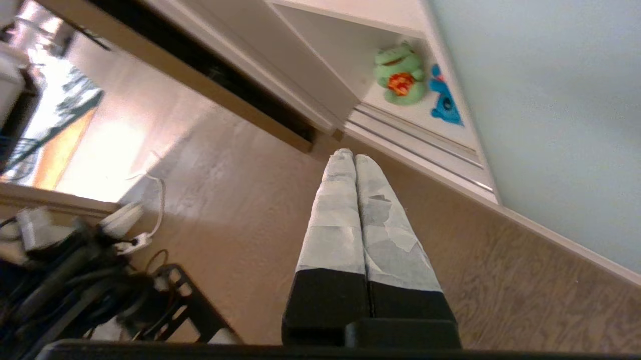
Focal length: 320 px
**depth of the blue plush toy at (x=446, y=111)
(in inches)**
Depth: 30.5 inches.

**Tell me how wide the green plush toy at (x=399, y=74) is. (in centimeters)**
I'd estimate 12.1 centimeters.

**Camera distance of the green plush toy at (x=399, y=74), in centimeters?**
Maybe 87.3 centimeters.

